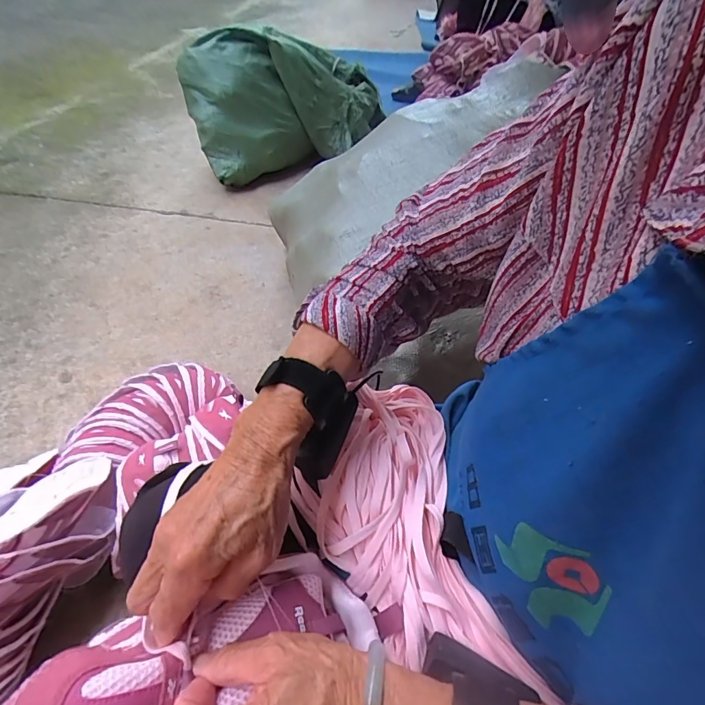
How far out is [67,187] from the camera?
1.548 metres

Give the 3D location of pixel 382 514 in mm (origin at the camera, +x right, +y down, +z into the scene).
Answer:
(24, 126, 335)

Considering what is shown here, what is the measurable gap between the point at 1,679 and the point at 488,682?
643mm

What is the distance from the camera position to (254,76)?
1421 millimetres

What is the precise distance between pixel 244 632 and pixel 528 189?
32.3 centimetres

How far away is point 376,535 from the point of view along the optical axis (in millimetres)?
332

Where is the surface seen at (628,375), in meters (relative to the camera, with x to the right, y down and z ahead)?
(0.120, 0.010, 0.187)

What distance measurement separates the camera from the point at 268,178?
160.0cm

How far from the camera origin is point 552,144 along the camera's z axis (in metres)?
0.229

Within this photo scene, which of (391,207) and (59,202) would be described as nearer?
(391,207)

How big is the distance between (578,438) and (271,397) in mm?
180

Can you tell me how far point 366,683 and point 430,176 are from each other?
32.07 inches

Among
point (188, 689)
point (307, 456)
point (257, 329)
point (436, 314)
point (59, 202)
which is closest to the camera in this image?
point (188, 689)

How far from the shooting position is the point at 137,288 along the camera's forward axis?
117.9 centimetres

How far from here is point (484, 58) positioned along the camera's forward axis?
1.712m

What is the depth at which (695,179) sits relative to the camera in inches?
6.42

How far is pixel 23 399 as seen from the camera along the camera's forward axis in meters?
0.930

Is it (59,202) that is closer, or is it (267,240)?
(267,240)

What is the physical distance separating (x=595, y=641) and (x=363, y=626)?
6.13 inches

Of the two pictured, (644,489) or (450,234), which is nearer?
(644,489)

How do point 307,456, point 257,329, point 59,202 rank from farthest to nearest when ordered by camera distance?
1. point 59,202
2. point 257,329
3. point 307,456

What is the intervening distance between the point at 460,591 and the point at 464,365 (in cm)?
44.7

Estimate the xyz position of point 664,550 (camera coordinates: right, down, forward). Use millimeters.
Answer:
(127, 81, 175)
